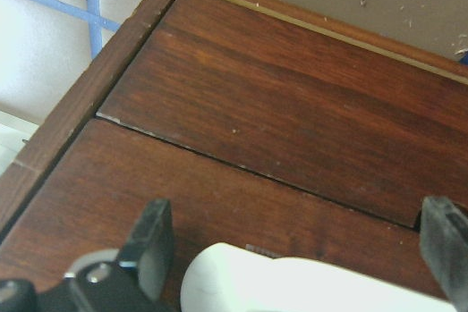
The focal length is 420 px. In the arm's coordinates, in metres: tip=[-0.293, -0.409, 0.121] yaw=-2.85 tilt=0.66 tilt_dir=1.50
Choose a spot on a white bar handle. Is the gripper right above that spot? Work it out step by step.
White bar handle: pixel (304, 290)
Where the gripper would land: (345, 12)
Error right in the picture: about 0.010 m (as if seen from straight overhead; perspective puts the point's pixel left of the landing spot)
Error up in the picture: about -0.012 m
Picture right, in the arm's axes = (cos(yaw), sin(yaw)) = (cos(-2.85), sin(-2.85)) = (-0.958, -0.287)
Picture up, in the arm's axes = (-sin(yaw), cos(yaw)) = (0.287, -0.958)
Move = error right * picture right + error up * picture up = 0.010 * (-0.958, -0.287) + (-0.012) * (0.287, -0.958) = (-0.013, 0.009) m
New position = tip + move = (-0.293, -0.409) + (-0.013, 0.009) = (-0.306, -0.400) m
Distance to move = sqrt((-0.013)^2 + 0.009^2) = 0.016 m
Lined up (within 0.02 m)? 0.016 < 0.02, so yes
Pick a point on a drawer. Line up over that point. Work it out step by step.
Drawer: pixel (134, 181)
Where the gripper would land: (345, 12)
Error right in the picture: about -0.059 m
Error up in the picture: about 0.007 m (as if seen from straight overhead; perspective puts the point's pixel below the landing spot)
Picture right, in the arm's axes = (cos(yaw), sin(yaw)) = (cos(-2.85), sin(-2.85)) = (-0.958, -0.287)
Picture up, in the arm's axes = (-sin(yaw), cos(yaw)) = (0.287, -0.958)
Move = error right * picture right + error up * picture up = -0.059 * (-0.958, -0.287) + 0.007 * (0.287, -0.958) = (0.059, 0.010) m
New position = tip + move = (-0.293, -0.409) + (0.059, 0.010) = (-0.234, -0.399) m
Distance to move = sqrt(0.059^2 + 0.010^2) = 0.060 m
Lined up before moving (within 0.02 m)? 0.060 >= 0.02, so no
